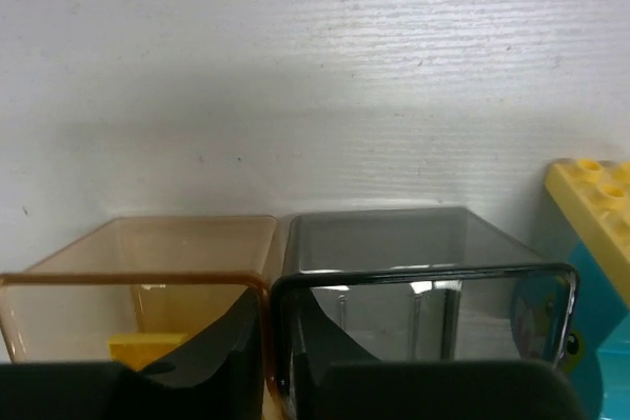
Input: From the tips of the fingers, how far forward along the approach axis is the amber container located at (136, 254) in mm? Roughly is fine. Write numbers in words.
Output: sixteen millimetres
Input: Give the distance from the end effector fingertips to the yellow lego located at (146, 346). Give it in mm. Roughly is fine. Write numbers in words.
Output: fifty-eight millimetres
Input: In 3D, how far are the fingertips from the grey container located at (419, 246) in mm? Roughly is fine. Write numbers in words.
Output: fifty millimetres
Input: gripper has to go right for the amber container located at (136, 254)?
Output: no
